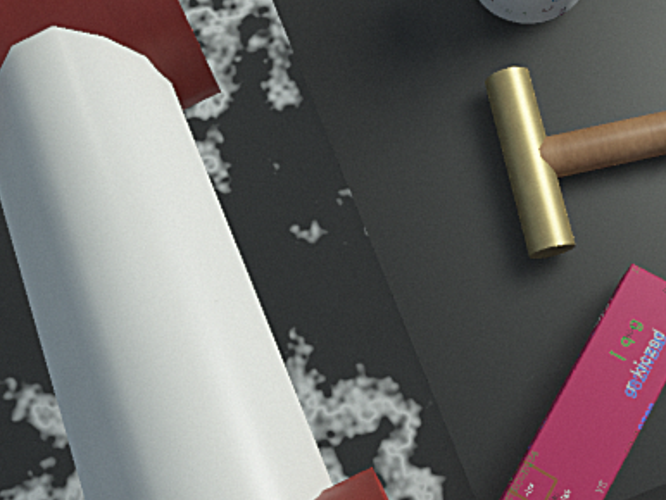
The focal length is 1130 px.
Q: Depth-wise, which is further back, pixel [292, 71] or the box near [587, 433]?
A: pixel [292, 71]
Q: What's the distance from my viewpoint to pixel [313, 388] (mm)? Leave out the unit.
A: 653
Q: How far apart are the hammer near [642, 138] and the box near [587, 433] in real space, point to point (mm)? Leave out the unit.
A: 173
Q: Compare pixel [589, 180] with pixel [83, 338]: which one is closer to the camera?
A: pixel [83, 338]
